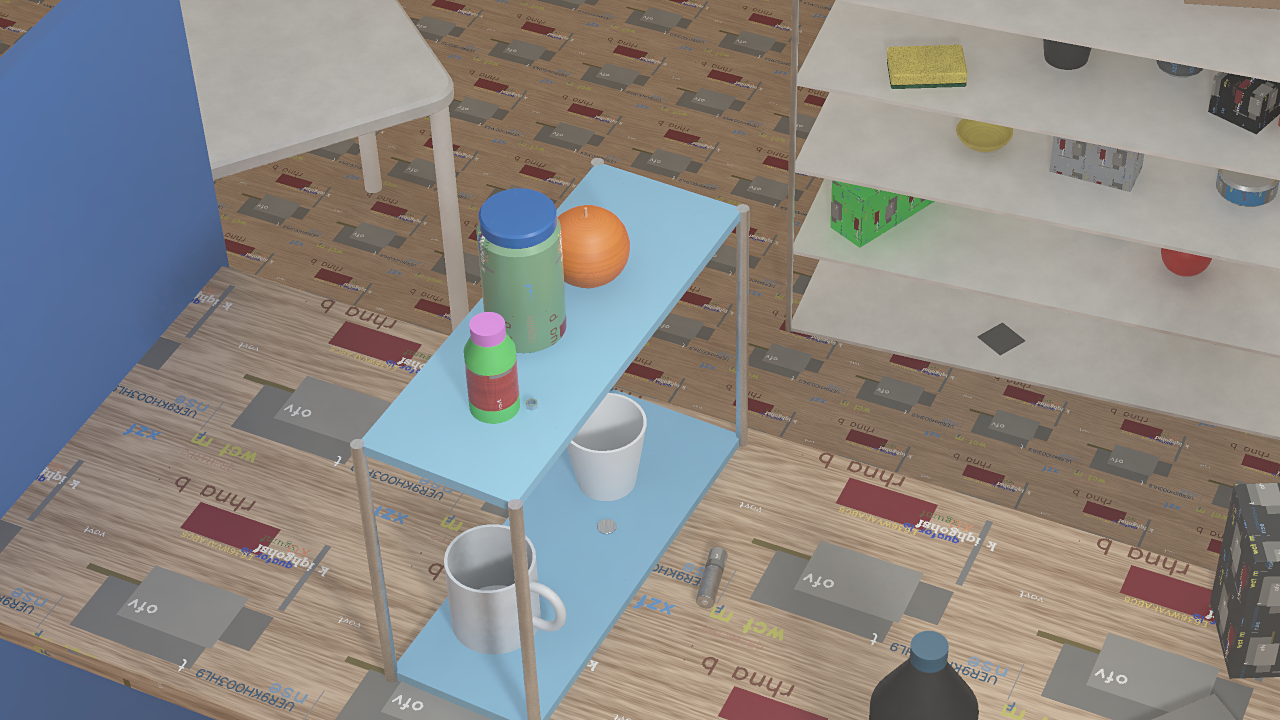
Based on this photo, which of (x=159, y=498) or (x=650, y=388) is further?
(x=650, y=388)

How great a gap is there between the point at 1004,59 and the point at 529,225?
1.50 metres

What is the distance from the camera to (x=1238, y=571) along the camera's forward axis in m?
2.26

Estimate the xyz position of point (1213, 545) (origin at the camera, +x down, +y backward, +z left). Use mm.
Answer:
(256, -3415, -793)

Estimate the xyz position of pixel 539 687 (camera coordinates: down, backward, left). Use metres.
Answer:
(0.306, -2.311, 0.094)

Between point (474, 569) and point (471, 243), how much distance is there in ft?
5.23

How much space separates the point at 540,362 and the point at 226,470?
1.644ft

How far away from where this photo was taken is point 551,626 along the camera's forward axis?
91.52 inches

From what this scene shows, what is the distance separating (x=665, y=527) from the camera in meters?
2.45

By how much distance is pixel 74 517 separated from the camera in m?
2.50

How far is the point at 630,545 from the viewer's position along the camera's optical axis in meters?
2.44

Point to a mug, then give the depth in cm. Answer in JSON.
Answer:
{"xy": [492, 591], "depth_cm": 228.2}

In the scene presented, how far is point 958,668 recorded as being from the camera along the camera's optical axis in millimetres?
2329

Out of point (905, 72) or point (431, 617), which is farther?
point (905, 72)

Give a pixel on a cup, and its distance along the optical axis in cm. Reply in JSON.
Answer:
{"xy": [609, 448], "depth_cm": 251.2}

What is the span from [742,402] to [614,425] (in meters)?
0.13

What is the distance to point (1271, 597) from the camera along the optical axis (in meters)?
2.23

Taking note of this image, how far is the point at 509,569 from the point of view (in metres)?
2.38

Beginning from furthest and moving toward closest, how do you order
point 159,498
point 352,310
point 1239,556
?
point 352,310 > point 159,498 > point 1239,556
